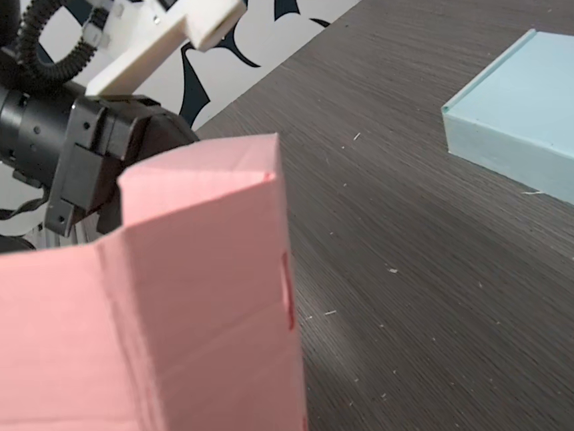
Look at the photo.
Q: How far is it from the surface at (571, 177) over to the surface at (486, 58)?
A: 20.5 centimeters
Q: How far is it from the surface at (19, 171) over to the surface at (169, 230)?
A: 20.8 centimeters
Q: How far is it from the surface at (460, 65) over to the surface at (241, 50)?
A: 35.1 centimeters
